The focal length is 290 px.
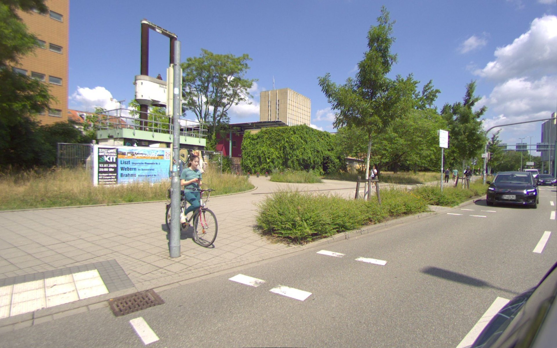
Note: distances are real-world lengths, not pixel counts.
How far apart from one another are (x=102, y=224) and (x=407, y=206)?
8870 mm

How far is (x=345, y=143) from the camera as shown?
1115 inches

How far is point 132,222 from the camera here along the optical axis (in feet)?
22.9

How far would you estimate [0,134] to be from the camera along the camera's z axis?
14.5m

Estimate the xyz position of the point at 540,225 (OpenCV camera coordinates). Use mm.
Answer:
(7521, 1493, 8150)

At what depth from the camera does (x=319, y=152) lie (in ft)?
113

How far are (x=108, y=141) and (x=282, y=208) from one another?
11188 millimetres

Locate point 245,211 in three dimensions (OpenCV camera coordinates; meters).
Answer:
(-0.90, 1.22, 9.01)

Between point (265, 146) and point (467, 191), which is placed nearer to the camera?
point (467, 191)

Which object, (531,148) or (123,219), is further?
(531,148)

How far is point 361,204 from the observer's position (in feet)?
25.4

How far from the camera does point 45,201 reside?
28.3ft

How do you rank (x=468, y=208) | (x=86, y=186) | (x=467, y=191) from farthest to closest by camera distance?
(x=467, y=191) → (x=468, y=208) → (x=86, y=186)

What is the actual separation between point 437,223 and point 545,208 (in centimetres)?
785

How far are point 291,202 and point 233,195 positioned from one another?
6.34 meters

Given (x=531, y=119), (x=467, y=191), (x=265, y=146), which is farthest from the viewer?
(x=265, y=146)

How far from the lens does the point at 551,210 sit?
38.1 feet

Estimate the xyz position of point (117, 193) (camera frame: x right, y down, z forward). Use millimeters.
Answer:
(-5511, 772, 10108)

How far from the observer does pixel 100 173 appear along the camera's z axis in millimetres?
11565

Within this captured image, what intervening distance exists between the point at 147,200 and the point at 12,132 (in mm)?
11810

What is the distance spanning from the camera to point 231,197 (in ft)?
39.4

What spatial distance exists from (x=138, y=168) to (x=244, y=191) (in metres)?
4.84

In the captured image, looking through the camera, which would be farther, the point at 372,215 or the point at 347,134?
the point at 347,134
